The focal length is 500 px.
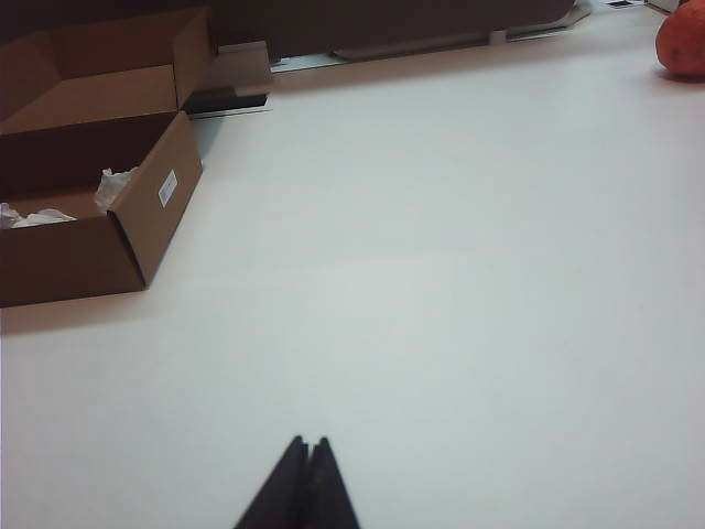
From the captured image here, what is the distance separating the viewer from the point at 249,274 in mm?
348

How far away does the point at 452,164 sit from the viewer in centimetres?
44.1

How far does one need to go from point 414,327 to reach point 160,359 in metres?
0.149

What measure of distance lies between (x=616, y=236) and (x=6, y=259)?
1.313 ft

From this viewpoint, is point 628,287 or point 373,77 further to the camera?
point 373,77

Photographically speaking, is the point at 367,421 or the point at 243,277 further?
the point at 243,277

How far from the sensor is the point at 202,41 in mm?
542

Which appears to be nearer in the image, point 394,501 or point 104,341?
point 394,501

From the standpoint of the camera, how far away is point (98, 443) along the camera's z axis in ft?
0.823

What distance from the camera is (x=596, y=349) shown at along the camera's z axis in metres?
0.261

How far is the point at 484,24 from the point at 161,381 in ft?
2.068

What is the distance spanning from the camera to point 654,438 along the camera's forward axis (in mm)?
219

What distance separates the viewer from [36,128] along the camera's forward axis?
0.468 meters

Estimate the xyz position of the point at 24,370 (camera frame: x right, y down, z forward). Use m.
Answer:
(-0.198, 0.064, 0.298)

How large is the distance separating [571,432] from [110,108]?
48.3 cm

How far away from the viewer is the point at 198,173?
0.479 m

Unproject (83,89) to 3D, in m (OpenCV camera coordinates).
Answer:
(-0.305, -0.191, 0.557)
